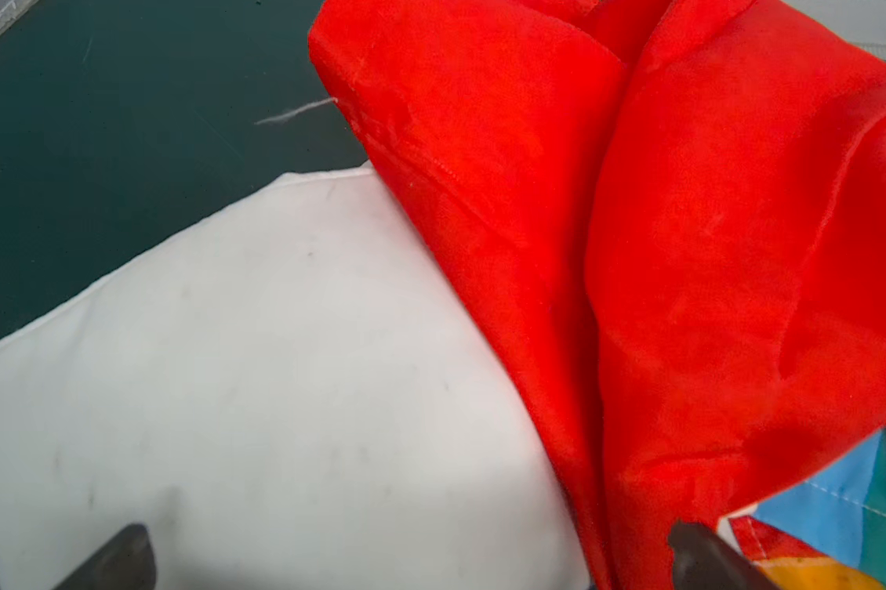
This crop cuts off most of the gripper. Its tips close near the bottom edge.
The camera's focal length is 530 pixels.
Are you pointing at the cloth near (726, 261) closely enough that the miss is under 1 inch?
no
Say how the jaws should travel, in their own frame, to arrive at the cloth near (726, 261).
right: 7.4 cm / up: 3.4 cm / forward: 4.8 cm
